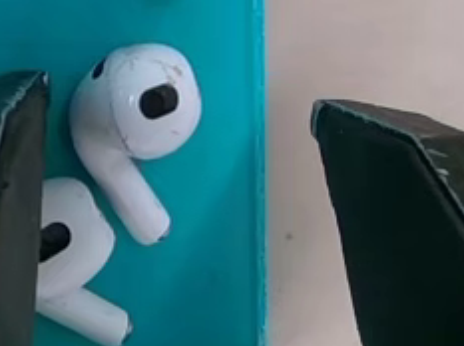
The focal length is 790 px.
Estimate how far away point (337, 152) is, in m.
0.097
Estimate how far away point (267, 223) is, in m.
0.136
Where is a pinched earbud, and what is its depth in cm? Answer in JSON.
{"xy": [134, 110], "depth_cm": 10.6}
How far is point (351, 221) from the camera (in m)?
0.092
